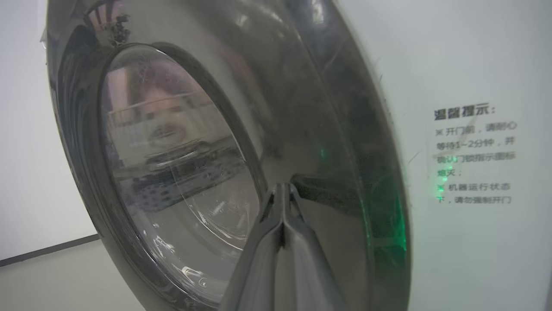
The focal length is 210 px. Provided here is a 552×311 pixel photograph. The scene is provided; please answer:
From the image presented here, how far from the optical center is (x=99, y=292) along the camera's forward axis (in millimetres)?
761

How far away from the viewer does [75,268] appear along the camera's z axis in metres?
0.90
